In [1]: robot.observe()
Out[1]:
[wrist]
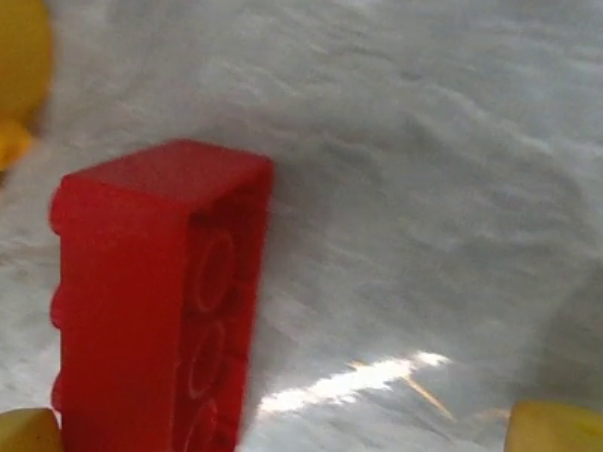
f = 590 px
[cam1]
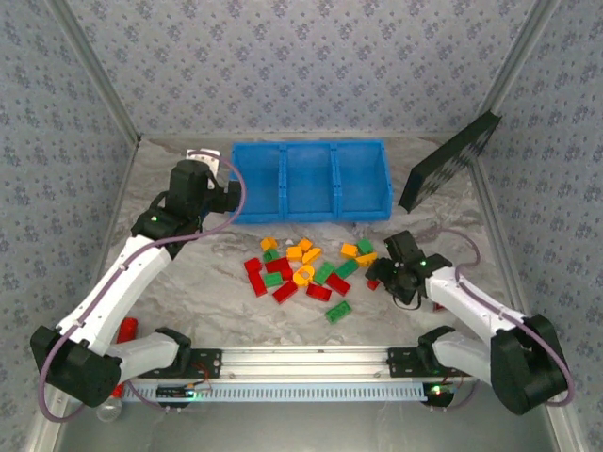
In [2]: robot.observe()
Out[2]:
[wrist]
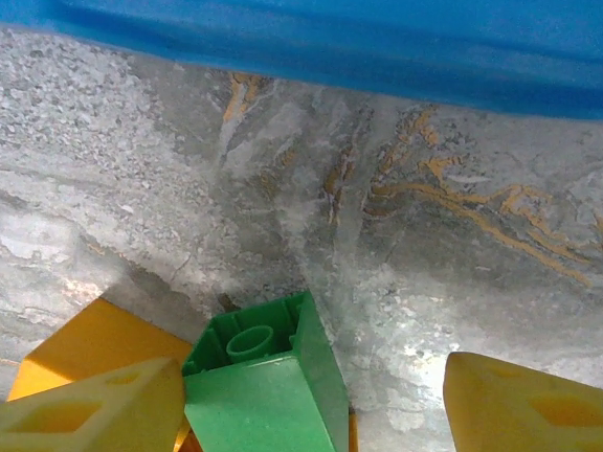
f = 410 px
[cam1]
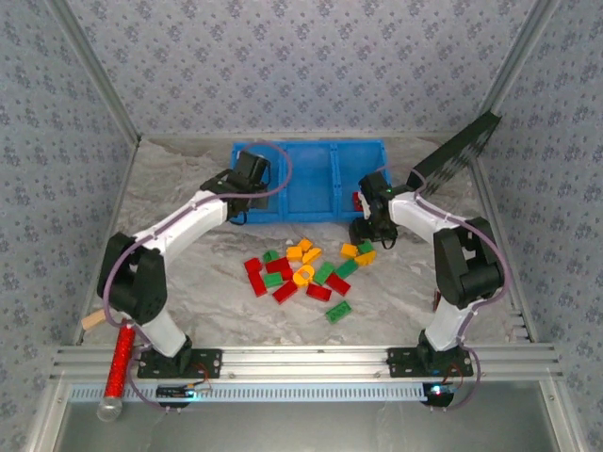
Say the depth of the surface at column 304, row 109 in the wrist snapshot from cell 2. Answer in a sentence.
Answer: The depth is 0.105 m.
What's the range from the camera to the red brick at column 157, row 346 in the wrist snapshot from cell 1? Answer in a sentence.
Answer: It's 0.082 m away.
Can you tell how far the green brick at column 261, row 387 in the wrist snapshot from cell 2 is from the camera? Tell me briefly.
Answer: Estimated at 0.093 m.
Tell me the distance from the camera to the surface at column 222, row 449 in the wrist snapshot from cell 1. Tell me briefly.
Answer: 0.113 m or so.
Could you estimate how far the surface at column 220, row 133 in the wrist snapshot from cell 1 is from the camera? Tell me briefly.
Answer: Looks like 0.103 m.
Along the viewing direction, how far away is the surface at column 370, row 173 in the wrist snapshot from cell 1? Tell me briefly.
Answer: 0.098 m.
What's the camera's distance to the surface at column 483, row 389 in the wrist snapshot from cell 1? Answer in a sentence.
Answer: It's 0.105 m away.
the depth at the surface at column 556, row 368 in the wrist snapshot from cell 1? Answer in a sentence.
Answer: It's roughly 0.100 m from the lens.
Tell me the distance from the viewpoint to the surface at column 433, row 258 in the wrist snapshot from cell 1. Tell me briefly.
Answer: Depth: 0.100 m.
